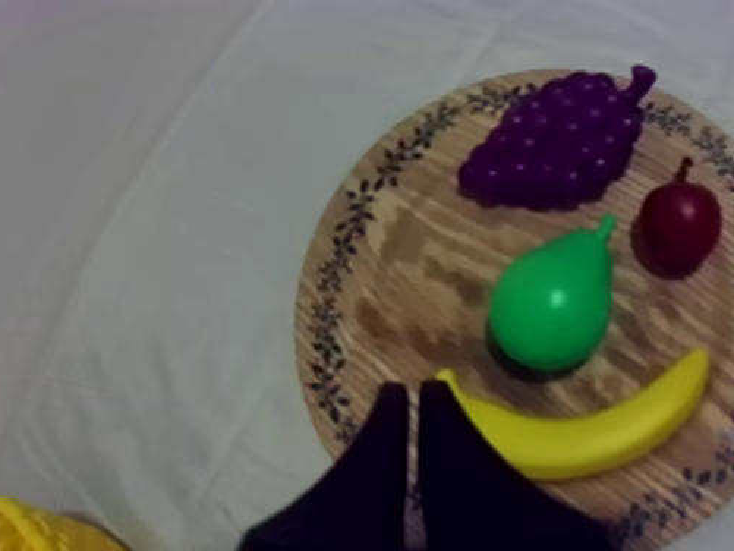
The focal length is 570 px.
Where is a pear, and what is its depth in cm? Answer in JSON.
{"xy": [551, 298], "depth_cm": 28.0}
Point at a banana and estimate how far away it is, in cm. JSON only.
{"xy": [575, 446], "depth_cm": 27.5}
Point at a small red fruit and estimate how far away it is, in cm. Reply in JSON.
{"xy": [680, 217], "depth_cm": 28.7}
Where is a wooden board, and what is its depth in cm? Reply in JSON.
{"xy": [410, 251], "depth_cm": 37.5}
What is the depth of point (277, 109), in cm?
45.9
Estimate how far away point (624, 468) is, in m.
0.29
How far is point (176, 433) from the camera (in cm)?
38.8
